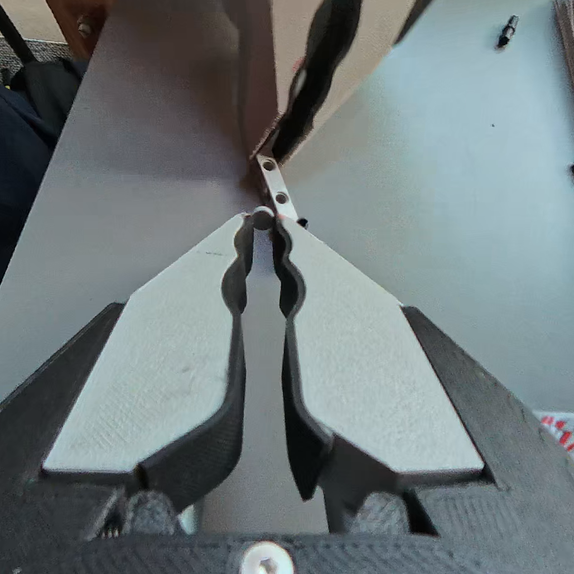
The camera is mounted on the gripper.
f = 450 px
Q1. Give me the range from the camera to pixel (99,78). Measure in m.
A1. 0.203 m

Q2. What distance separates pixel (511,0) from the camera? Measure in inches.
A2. 8.9 in

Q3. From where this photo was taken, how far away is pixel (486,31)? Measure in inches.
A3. 8.6 in

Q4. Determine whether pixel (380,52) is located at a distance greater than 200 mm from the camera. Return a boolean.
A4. False

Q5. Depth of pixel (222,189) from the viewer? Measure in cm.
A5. 18.7 cm

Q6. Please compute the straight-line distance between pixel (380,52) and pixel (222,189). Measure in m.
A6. 0.082 m

